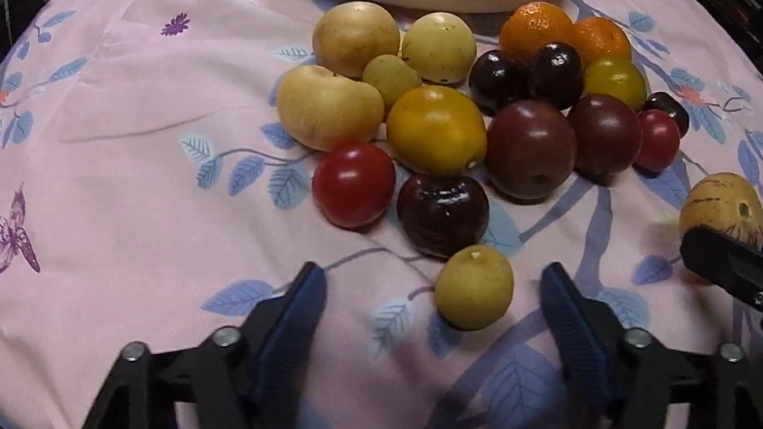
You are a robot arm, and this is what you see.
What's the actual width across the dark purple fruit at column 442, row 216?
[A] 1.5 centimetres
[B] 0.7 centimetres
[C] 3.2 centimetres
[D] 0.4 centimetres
C
